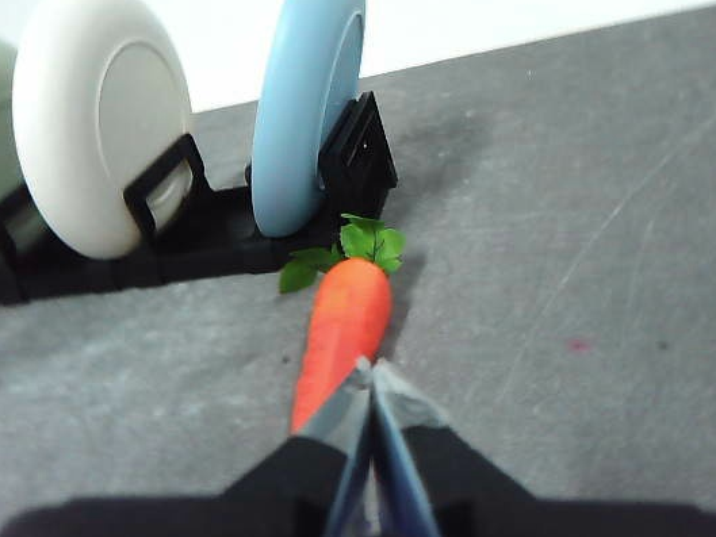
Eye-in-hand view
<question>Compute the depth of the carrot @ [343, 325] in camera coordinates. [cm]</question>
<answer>30.9</answer>
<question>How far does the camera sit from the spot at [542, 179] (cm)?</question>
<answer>43.6</answer>
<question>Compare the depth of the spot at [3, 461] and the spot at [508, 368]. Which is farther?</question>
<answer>spot at [3, 461]</answer>
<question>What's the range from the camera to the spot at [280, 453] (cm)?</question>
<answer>9.1</answer>
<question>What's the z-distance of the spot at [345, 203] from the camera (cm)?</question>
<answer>40.4</answer>
